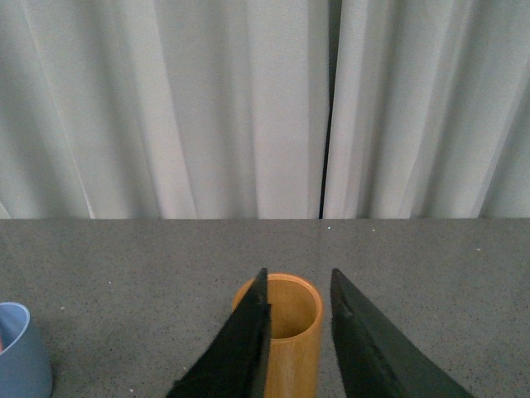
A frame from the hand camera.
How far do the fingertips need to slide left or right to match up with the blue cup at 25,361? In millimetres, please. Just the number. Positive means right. -238
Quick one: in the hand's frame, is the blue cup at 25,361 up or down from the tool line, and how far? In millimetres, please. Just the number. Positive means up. -217
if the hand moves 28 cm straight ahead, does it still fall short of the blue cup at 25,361 No
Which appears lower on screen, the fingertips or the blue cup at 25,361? The blue cup at 25,361
